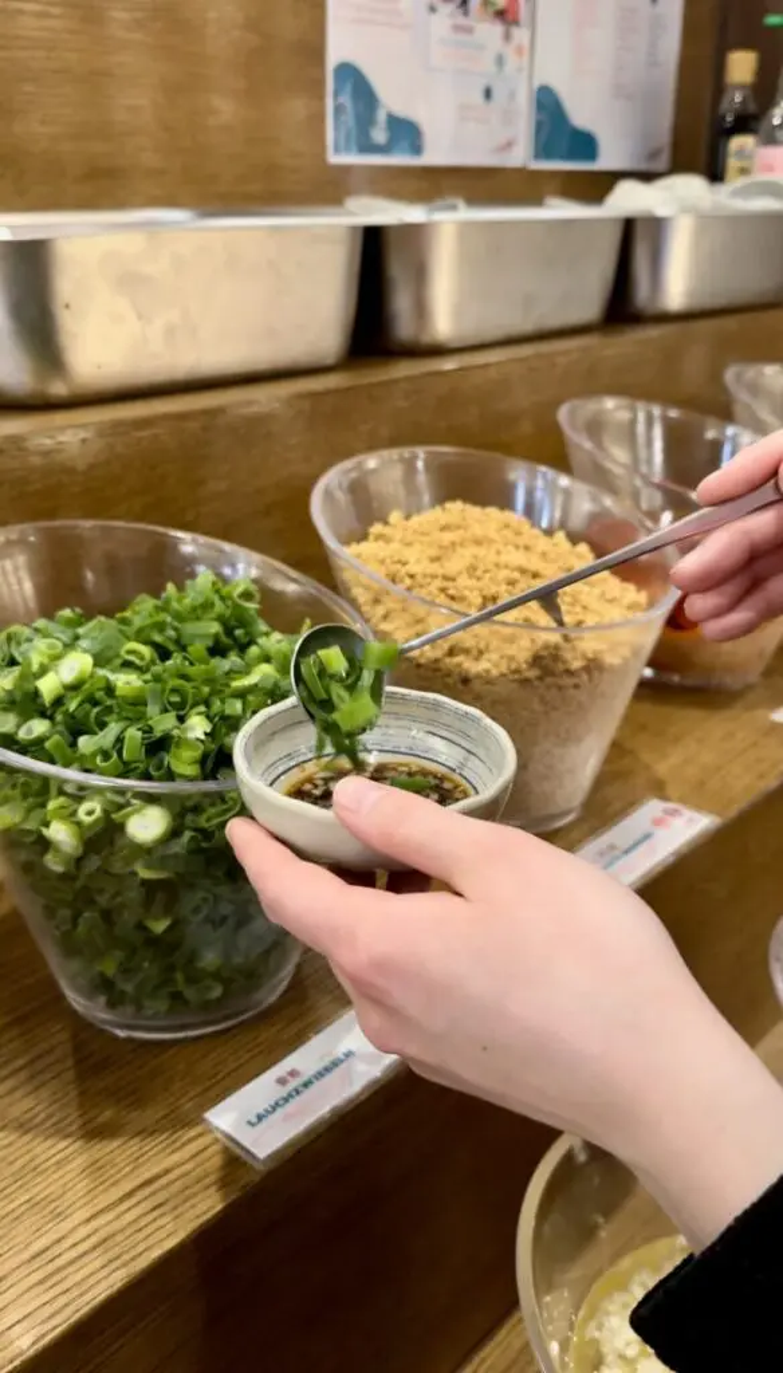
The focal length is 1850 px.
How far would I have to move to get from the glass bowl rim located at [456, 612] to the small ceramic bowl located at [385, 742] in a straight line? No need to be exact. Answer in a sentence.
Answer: distance from the glass bowl rim located at [456, 612] to the small ceramic bowl located at [385, 742] is roughly 180 millimeters
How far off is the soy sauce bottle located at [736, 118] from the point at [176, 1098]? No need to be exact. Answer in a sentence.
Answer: The point at [176, 1098] and the soy sauce bottle located at [736, 118] are 1191 millimeters apart.
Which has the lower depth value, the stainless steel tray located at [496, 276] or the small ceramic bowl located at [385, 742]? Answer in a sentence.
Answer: Comparing the stainless steel tray located at [496, 276] and the small ceramic bowl located at [385, 742], the smaller distance from the camera belongs to the small ceramic bowl.
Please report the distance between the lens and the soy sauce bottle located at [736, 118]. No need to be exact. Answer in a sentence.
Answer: Judging by eye, the soy sauce bottle located at [736, 118] is 1688 millimeters from the camera.
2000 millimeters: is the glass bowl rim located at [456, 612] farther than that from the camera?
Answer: Nope
